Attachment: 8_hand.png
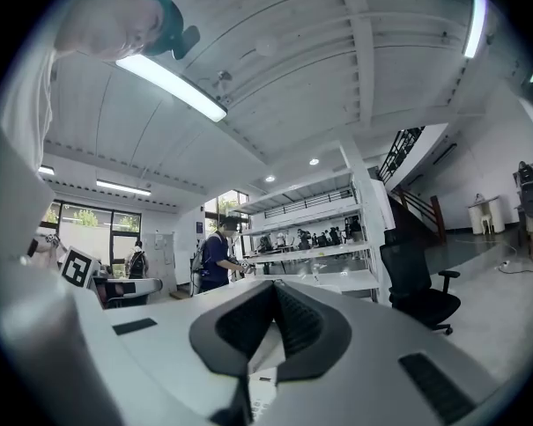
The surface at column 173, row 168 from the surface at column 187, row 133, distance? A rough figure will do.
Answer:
1.1 metres.
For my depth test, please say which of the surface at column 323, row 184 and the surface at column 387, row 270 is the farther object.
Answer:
The surface at column 323, row 184.
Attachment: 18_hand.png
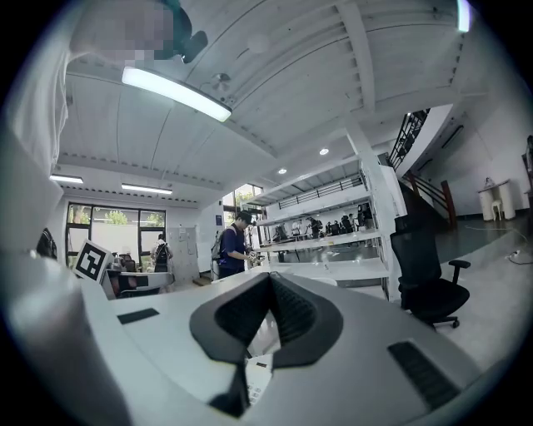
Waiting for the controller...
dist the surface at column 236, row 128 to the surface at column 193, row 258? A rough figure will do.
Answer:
4.1 metres.
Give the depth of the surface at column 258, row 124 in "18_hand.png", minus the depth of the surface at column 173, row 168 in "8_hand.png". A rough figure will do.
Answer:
-0.6 metres.
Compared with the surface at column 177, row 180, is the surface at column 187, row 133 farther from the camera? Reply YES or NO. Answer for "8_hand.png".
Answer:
NO.
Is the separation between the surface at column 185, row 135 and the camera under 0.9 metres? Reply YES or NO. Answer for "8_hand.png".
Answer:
NO.
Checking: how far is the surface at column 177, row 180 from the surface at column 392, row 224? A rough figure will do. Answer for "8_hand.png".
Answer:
5.4 metres.
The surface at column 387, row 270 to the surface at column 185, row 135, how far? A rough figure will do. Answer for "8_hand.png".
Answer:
3.1 metres.
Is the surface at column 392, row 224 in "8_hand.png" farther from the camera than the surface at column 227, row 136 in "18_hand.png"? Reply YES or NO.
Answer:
YES.
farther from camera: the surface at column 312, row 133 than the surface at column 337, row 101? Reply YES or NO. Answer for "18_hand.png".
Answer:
YES.
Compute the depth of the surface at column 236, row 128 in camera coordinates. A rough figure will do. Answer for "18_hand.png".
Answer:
1.7 metres.
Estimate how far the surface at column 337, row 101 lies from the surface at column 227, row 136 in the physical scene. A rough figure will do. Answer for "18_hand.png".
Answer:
1.8 metres.
